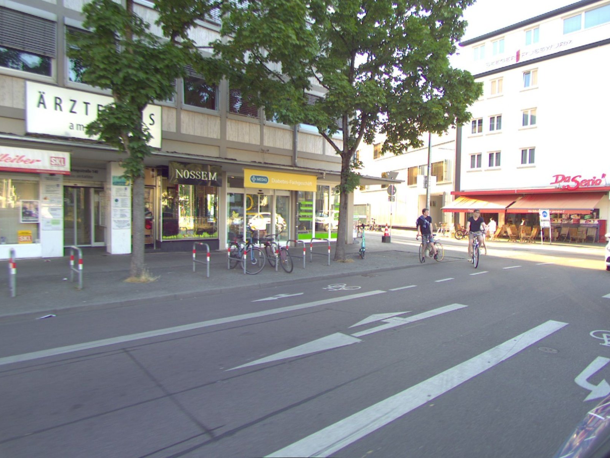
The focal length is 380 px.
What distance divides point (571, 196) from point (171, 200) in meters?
25.7

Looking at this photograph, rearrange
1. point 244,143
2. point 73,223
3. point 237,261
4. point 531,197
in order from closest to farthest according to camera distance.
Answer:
point 237,261 → point 244,143 → point 73,223 → point 531,197

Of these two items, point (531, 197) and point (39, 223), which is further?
point (531, 197)

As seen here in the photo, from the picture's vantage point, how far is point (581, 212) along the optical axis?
86.0ft

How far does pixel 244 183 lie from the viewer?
44.1ft

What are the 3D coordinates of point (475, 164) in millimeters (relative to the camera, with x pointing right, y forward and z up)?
(14443, 32393, 5259)

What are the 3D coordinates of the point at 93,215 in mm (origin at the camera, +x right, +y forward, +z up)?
(-7831, 13846, 495)

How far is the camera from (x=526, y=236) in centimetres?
2569

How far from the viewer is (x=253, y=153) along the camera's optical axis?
51.1 ft

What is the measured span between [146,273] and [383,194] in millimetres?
39351

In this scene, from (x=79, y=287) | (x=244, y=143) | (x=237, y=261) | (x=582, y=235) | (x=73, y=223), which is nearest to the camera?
(x=79, y=287)

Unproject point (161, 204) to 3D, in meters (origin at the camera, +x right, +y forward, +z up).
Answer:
(-5.47, 14.27, 0.88)

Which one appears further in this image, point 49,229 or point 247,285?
point 49,229

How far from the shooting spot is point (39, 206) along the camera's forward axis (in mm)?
10814

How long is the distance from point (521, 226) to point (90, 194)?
28.2m

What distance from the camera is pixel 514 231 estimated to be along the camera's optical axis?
86.2ft

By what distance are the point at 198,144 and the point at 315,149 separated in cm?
579

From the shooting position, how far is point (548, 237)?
26.2 meters

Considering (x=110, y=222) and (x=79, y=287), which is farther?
(x=110, y=222)

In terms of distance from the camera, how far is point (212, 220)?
17.1 metres

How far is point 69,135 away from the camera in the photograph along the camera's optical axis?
9.71m

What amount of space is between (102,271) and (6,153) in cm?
360

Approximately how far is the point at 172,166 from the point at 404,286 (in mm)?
7775
